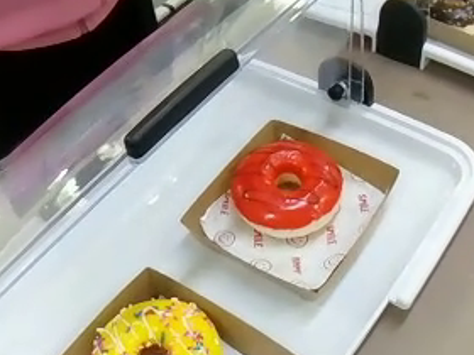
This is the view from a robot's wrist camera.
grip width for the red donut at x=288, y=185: 9.0 cm
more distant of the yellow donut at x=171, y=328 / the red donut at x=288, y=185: the red donut
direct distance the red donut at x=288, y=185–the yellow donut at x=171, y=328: 17.6 cm
